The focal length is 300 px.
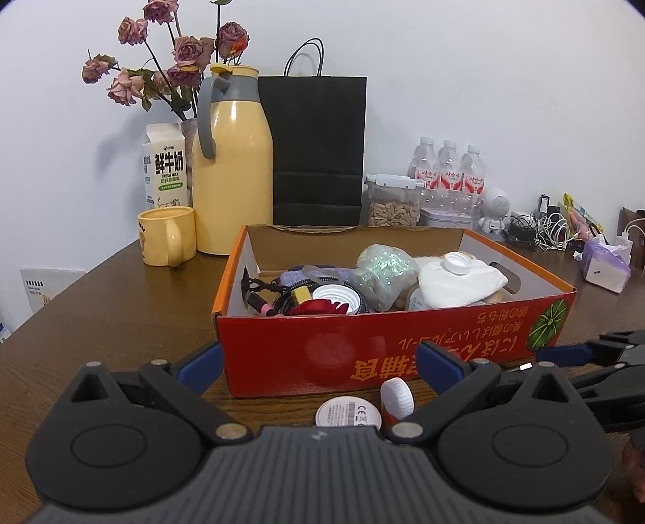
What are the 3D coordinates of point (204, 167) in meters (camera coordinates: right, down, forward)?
(-0.176, -0.155, 0.415)

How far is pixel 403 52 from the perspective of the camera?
0.56 meters

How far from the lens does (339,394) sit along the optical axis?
20.6 cm

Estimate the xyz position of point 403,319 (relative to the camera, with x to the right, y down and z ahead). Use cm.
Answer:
(5.2, 3.2, 18.4)

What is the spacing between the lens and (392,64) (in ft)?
1.87

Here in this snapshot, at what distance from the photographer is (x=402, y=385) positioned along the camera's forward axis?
0.18 m

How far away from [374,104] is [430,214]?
0.933ft

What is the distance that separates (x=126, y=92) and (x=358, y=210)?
50.2 centimetres

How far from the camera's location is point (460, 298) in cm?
24.3

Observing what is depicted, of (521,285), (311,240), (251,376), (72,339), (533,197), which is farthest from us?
(533,197)

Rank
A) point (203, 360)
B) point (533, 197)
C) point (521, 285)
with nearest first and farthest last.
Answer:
point (203, 360) < point (521, 285) < point (533, 197)

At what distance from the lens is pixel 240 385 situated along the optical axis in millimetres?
190

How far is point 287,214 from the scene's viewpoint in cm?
58.9

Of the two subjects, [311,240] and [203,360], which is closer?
[203,360]

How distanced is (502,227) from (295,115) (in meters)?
0.57

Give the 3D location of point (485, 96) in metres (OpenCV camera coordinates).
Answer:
(0.421, -0.440, 0.591)

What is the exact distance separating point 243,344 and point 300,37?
0.69 meters

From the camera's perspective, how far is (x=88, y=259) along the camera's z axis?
726 mm

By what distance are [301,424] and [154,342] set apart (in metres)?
0.16

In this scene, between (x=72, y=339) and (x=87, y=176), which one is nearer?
(x=72, y=339)

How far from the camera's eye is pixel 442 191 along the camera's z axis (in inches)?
25.04

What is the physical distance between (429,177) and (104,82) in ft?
2.93

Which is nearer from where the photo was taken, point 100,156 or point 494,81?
point 494,81
